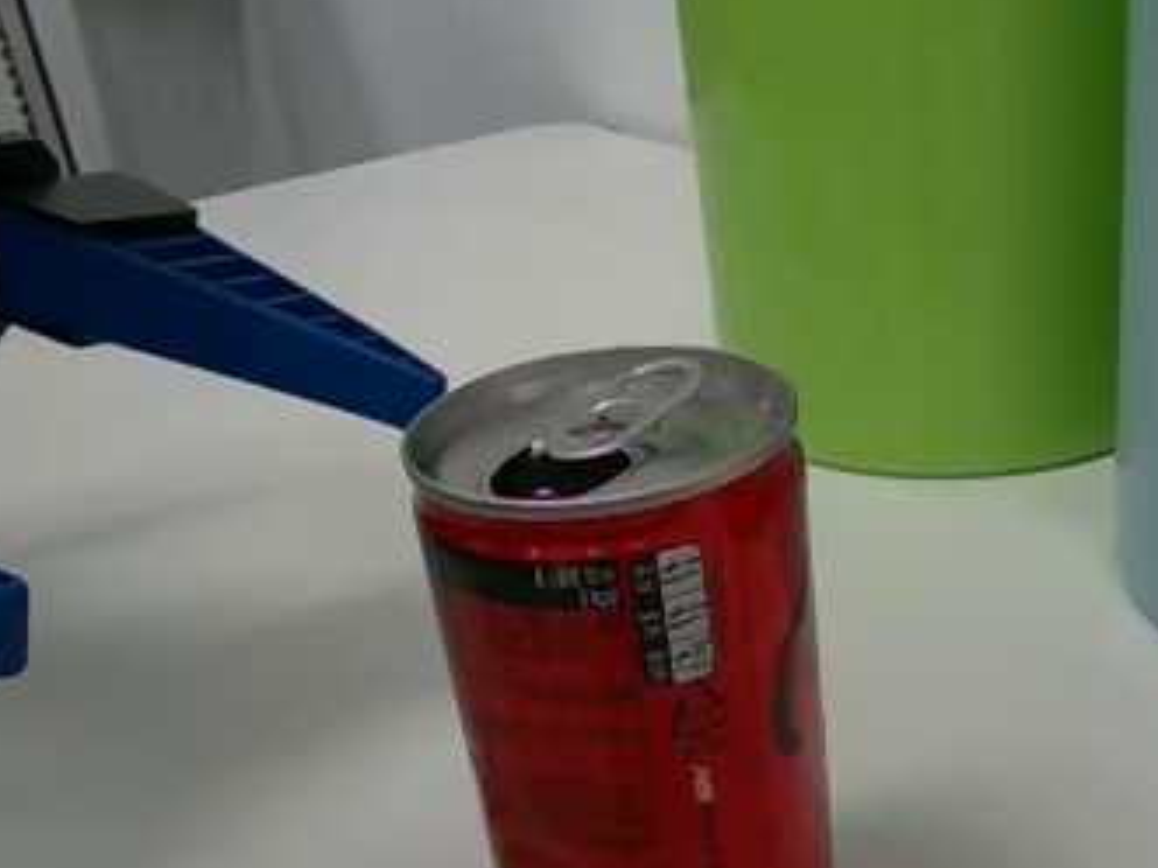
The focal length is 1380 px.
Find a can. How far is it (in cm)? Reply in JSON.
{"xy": [620, 600], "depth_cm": 16.4}
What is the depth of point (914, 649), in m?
0.315
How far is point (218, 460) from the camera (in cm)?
45.9
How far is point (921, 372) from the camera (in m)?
0.374
